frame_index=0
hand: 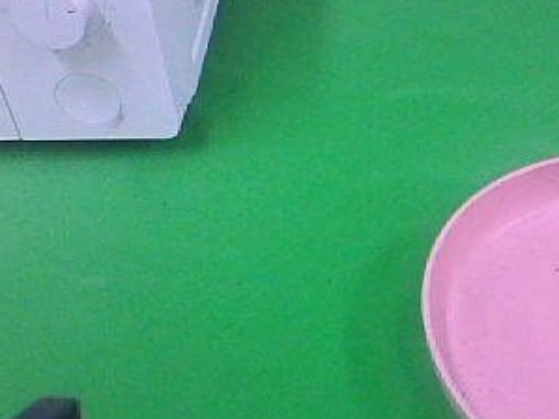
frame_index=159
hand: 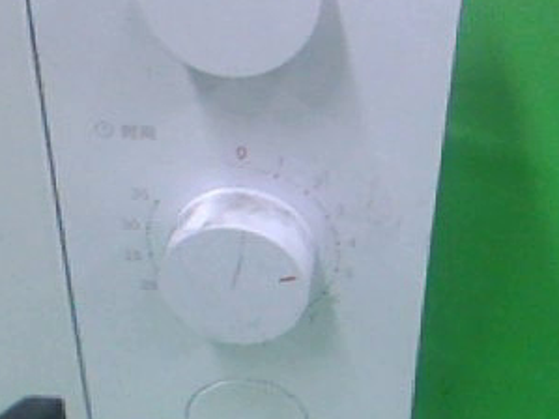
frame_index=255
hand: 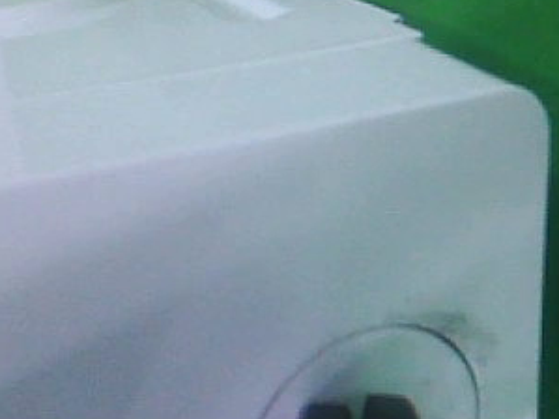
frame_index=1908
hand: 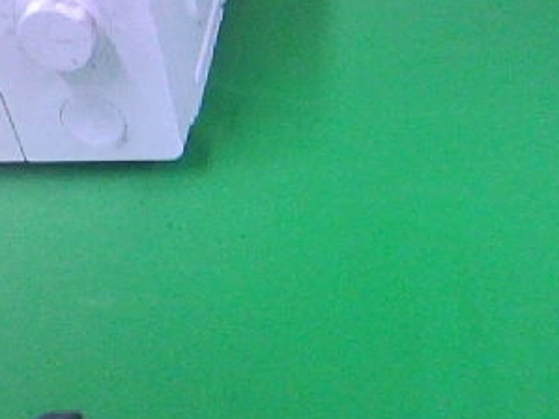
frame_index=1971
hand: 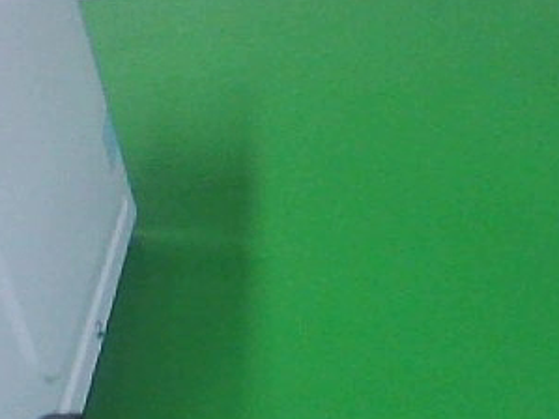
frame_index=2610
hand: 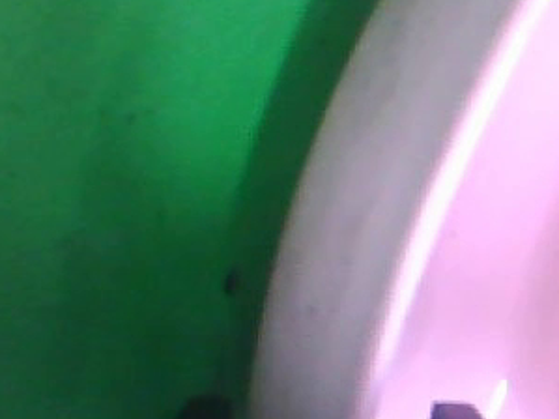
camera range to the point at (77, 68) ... 8.8 cm.
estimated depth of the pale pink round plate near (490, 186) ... 12.9 cm.
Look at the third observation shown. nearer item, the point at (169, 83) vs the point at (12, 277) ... The point at (12, 277).
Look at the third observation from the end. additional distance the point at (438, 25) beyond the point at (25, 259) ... 13.9 cm.
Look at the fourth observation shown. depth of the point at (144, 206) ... 54.5 cm.
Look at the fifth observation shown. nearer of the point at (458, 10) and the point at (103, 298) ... The point at (103, 298).
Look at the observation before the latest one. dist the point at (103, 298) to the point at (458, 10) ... 49.0 cm.
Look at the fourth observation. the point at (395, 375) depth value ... 45.2 cm.
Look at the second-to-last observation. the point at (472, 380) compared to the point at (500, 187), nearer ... The point at (472, 380).
